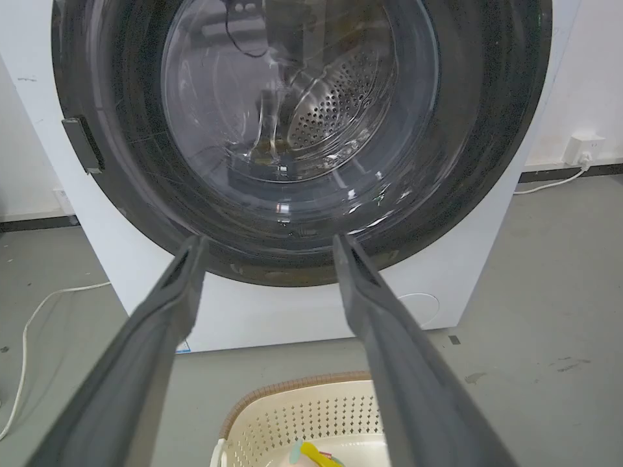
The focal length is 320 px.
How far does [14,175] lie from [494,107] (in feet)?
4.084

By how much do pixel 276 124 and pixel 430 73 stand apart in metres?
0.190

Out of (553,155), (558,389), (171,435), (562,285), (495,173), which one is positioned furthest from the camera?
(553,155)

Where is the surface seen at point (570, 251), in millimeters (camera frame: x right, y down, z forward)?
(669, 48, 869)

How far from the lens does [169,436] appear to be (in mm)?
510

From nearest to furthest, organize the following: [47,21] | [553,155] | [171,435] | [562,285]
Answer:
[47,21], [171,435], [562,285], [553,155]

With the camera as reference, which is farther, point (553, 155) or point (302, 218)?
point (553, 155)

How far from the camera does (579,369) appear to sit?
2.026 feet

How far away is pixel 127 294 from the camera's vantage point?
19.07 inches

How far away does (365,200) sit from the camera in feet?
1.435

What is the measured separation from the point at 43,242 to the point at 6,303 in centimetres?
28.0

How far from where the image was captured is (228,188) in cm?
42.4

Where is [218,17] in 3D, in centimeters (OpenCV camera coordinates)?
(-9.7, -22.6, 31.1)

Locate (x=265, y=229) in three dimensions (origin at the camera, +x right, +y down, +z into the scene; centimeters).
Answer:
(-6.4, -0.4, 42.4)

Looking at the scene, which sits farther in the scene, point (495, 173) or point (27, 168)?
point (27, 168)

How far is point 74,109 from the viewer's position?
11.42 inches

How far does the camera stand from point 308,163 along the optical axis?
445 mm

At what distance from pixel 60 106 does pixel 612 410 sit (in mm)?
915

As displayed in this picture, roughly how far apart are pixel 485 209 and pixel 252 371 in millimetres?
486

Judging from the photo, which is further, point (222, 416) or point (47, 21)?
point (222, 416)

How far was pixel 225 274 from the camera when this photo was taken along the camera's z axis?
435 millimetres

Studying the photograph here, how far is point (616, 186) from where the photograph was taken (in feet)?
3.625

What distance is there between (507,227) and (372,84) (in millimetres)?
755
